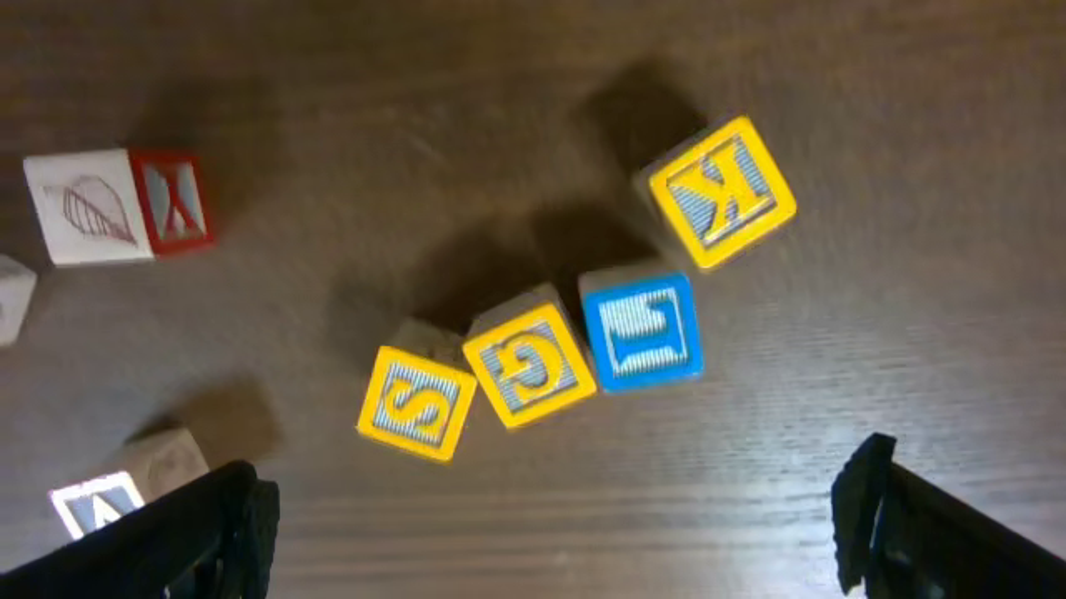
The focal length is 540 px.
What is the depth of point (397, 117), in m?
0.172
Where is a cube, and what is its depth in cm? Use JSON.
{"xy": [642, 323], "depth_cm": 15.3}
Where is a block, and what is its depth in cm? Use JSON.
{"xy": [117, 197], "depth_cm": 15.0}
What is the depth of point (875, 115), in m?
0.167
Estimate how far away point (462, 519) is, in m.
0.205
